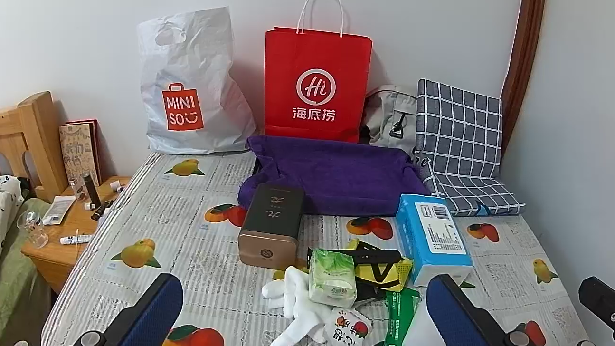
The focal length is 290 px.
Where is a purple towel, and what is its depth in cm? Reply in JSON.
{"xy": [345, 178], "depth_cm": 60.1}
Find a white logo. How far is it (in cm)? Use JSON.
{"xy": [322, 86], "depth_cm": 60.4}
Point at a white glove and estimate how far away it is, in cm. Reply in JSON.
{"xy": [308, 314], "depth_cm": 31.8}
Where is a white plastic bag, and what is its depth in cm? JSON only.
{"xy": [197, 110], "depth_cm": 53.8}
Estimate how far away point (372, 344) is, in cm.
32.5
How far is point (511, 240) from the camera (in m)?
0.491
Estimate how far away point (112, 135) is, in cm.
76.1
